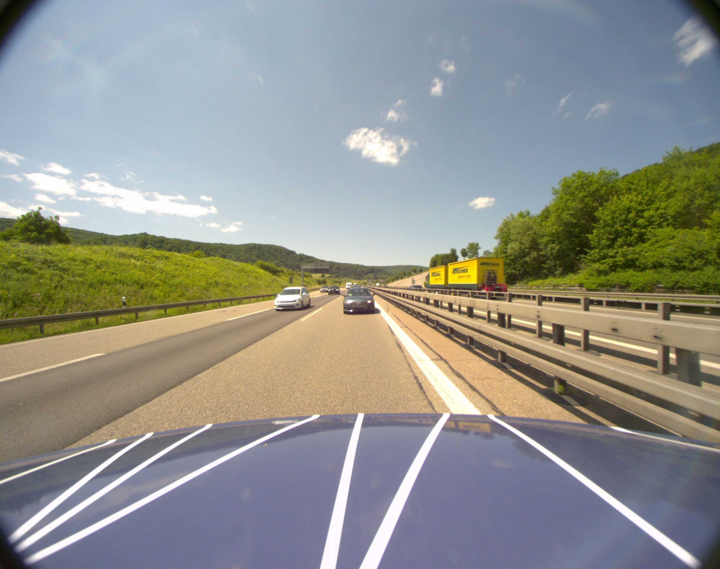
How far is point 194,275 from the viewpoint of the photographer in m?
27.5

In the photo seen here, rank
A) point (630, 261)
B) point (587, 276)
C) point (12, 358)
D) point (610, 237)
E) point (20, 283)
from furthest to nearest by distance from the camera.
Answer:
point (587, 276) > point (610, 237) > point (630, 261) > point (20, 283) > point (12, 358)

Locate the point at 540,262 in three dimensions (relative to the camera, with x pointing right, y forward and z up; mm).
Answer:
(23185, 32699, 3252)

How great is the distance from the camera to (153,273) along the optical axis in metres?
22.2

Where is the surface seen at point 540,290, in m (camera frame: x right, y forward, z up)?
(21.97, 30.94, -0.38)

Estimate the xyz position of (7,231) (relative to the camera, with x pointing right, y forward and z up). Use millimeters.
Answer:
(-34591, 24711, 5497)

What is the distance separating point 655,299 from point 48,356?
29.6 meters

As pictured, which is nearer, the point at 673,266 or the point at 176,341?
the point at 176,341

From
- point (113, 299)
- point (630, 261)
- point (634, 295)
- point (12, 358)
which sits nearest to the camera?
point (12, 358)

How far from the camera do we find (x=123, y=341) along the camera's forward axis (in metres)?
8.72

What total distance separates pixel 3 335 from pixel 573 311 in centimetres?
1782

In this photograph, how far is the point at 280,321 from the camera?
12496 millimetres

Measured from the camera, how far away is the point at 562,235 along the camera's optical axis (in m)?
30.5

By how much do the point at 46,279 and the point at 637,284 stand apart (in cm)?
4003

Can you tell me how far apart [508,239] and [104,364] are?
46127mm

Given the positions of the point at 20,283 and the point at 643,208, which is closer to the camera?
the point at 20,283

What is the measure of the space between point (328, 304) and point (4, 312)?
16.8m

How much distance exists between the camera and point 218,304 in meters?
22.5

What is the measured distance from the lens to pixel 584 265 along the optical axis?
27.6 m

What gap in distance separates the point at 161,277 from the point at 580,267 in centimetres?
4378

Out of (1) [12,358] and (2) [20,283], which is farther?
(2) [20,283]

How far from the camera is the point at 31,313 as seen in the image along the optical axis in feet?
37.8

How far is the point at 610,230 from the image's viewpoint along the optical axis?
22888 millimetres
